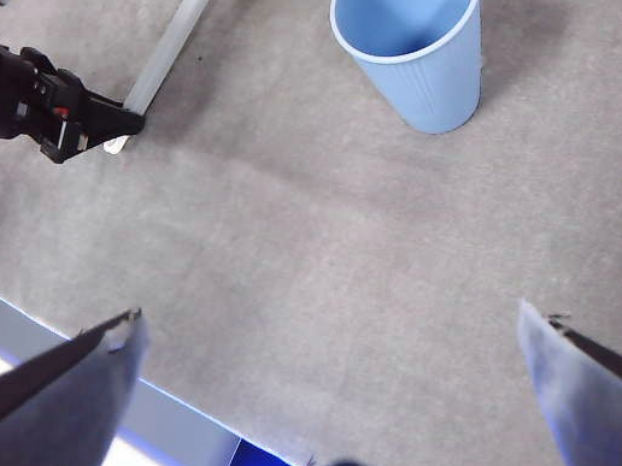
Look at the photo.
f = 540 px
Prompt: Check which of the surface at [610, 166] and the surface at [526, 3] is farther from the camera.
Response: the surface at [526, 3]

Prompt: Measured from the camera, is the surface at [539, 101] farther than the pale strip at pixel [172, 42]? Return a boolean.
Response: false

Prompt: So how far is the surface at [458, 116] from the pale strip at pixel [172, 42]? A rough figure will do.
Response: 11 inches

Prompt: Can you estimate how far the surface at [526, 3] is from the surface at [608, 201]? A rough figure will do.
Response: 6 inches

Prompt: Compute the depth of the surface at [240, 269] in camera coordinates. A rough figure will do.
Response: 16 inches

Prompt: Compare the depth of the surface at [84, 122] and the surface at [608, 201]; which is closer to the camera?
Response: the surface at [608, 201]

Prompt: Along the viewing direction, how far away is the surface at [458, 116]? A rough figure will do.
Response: 14 inches

